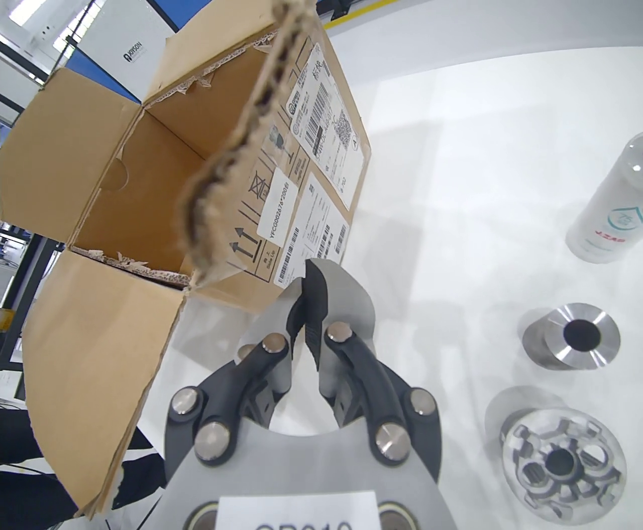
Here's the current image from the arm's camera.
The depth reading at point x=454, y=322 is 8 inches.
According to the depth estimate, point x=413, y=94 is 12 inches from the camera.
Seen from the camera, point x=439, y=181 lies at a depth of 10 inches.
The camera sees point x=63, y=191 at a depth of 13 inches.
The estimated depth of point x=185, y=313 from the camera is 15 inches.
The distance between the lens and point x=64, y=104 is 12 inches.
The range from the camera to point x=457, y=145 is 10 inches.
